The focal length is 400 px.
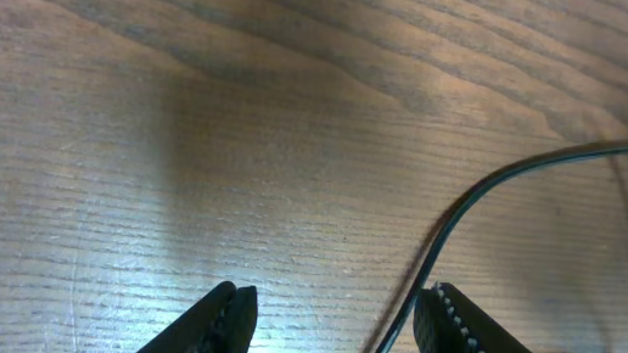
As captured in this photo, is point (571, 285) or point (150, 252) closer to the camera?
point (150, 252)

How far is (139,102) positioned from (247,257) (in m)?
0.07

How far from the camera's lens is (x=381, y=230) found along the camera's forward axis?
6.86 inches

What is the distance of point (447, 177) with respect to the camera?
180 mm

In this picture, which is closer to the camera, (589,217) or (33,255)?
(33,255)

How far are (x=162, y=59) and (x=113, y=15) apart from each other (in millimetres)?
22

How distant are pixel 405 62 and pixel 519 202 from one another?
0.09 meters

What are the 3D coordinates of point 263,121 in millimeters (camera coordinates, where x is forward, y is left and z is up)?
(160, 20, 22)

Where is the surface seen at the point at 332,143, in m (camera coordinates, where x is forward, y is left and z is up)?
(0.167, -0.008, 0.014)

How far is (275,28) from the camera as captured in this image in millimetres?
159

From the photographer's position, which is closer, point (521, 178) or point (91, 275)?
point (91, 275)

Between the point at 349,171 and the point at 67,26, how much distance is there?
0.386 ft

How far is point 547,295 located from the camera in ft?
0.65

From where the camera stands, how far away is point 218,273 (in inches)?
6.29

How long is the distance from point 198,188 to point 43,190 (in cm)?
5.2

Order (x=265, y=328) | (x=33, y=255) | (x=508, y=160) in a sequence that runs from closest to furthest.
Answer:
(x=33, y=255) < (x=265, y=328) < (x=508, y=160)

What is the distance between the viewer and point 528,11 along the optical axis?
0.18 m

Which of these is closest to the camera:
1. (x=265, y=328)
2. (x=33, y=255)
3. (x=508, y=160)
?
(x=33, y=255)

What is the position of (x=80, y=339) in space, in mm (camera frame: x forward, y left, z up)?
(150, 85, -59)

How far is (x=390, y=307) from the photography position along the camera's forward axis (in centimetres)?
17.8

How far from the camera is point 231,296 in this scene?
8.2cm

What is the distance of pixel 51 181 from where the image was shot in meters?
0.14
